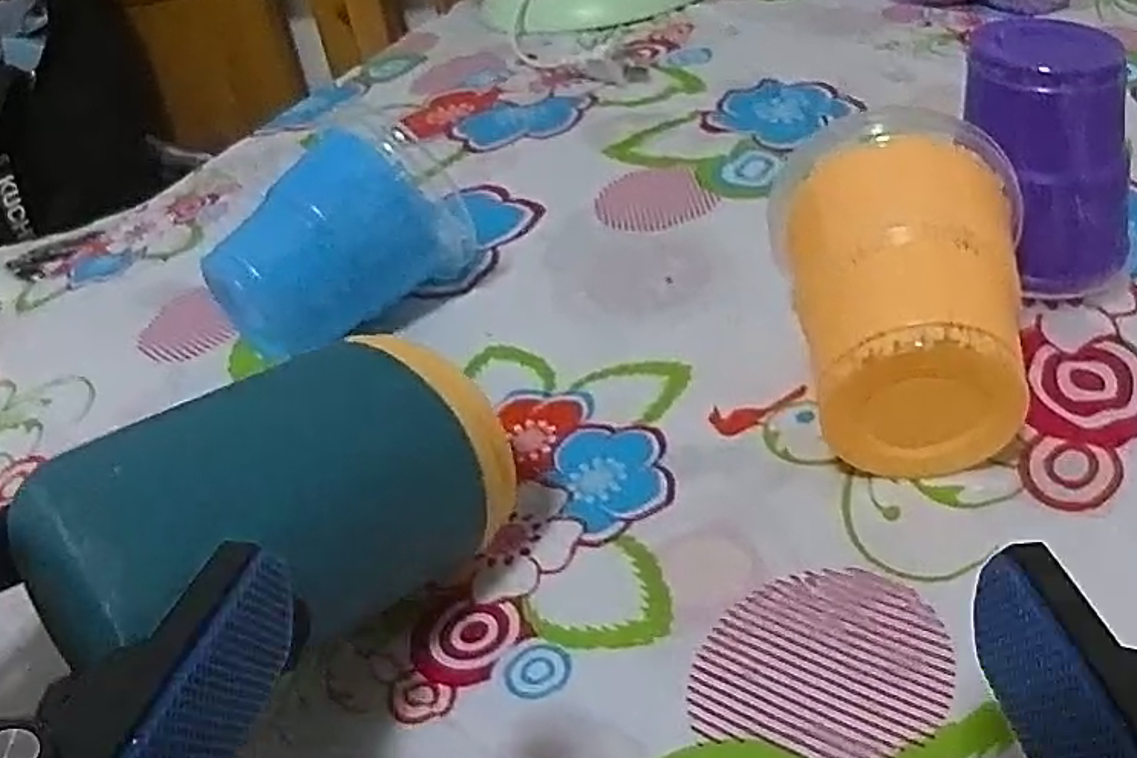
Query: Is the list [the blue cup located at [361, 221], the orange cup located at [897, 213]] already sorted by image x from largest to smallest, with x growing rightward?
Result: No.
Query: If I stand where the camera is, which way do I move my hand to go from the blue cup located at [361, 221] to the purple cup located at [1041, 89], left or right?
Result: Right.
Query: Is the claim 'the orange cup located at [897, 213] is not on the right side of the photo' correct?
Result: No.
